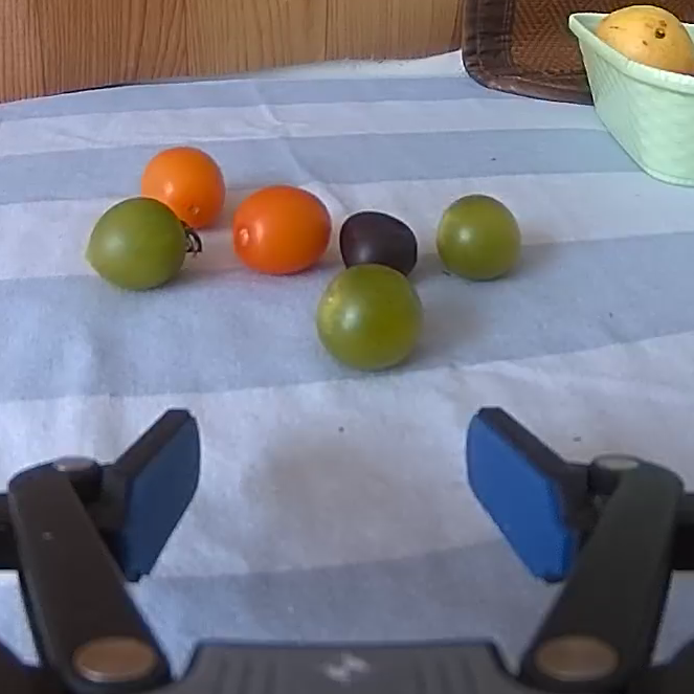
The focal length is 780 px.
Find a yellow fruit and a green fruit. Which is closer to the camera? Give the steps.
Yellow fruit: pixel (648, 37), depth ≈ 39.8 cm
Green fruit: pixel (368, 316), depth ≈ 20.6 cm
Depths: 20.6 < 39.8
Closer: green fruit
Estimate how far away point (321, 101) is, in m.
0.436
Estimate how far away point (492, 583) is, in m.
0.154
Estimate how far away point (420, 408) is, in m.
0.203
